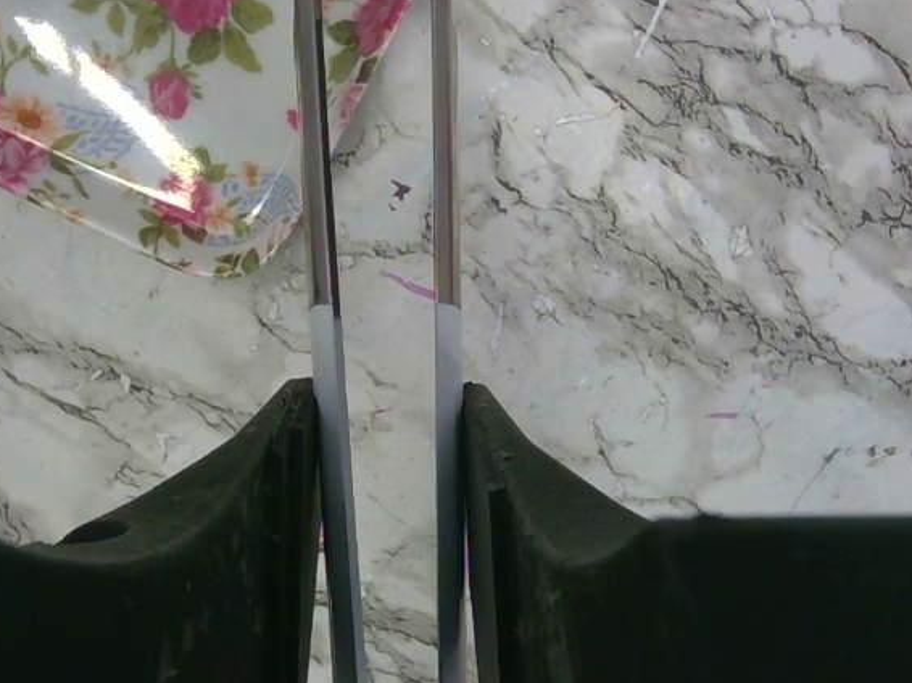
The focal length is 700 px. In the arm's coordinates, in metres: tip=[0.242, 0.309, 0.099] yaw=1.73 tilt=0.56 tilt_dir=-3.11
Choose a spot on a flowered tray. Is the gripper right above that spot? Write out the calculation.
Flowered tray: at (84, 73)
Going straight down, the gripper lands at: (383, 283)
Error right in the picture ≈ -0.083 m
Error up in the picture ≈ 0.067 m
Picture right, in the arm's axes = (cos(yaw), sin(yaw)) = (cos(1.73), sin(1.73)) = (-0.159, 0.987)
Picture up, in the arm's axes = (-sin(yaw), cos(yaw)) = (-0.987, -0.159)
Move = error right * picture right + error up * picture up = -0.083 * (-0.159, 0.987) + 0.067 * (-0.987, -0.159) = (-0.053, -0.093) m
Target = tip + move = (0.242, 0.309) + (-0.053, -0.093) = (0.189, 0.216) m
Distance to move = sqrt((-0.053)^2 + (-0.093)^2) = 0.107 m
Lined up (within 0.02 m)? 0.107 >= 0.02, so no
